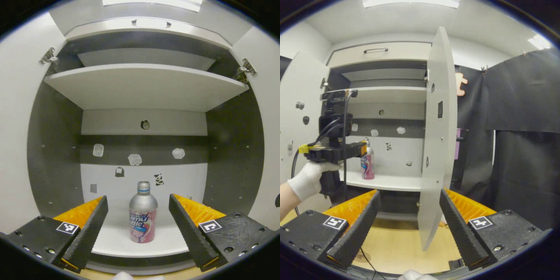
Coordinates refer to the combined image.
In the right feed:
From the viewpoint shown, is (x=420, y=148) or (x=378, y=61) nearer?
(x=378, y=61)

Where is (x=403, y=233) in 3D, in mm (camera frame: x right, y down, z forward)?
(-74, 569, 481)

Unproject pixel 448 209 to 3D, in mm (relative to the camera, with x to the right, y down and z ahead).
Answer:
(31, 81, 108)

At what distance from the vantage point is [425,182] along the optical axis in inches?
15.39

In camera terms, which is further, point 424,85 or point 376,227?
point 424,85

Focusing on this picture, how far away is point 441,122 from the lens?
24.3 centimetres

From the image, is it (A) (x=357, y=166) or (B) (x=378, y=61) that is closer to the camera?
(B) (x=378, y=61)

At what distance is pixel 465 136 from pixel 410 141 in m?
0.51

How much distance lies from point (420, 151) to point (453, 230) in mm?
644

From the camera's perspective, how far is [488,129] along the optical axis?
0.99 m

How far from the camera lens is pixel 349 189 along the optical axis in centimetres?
65.6

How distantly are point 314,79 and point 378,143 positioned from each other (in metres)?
0.53

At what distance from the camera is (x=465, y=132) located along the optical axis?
230 mm

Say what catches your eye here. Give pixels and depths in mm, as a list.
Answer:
- bottle (367, 163): 507 mm

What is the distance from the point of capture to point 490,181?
3.079ft

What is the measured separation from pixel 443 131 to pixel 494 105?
39.45 inches

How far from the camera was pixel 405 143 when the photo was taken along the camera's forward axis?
71.2cm

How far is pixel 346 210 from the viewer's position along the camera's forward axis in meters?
0.08
